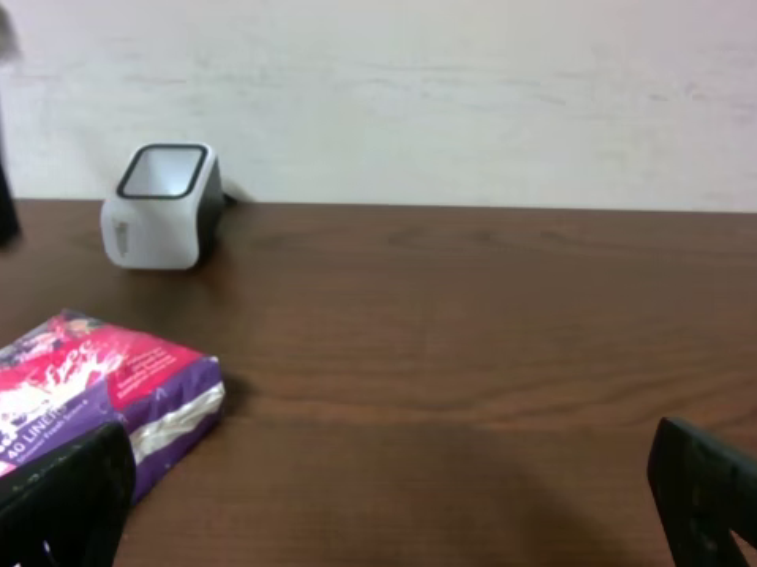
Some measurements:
Depth-wise, along the approach, the pink pack lies in front of the fingers by 14.6cm.
Relative to the jaws, the side-to-side position of the pink pack is 15.5cm to the left.
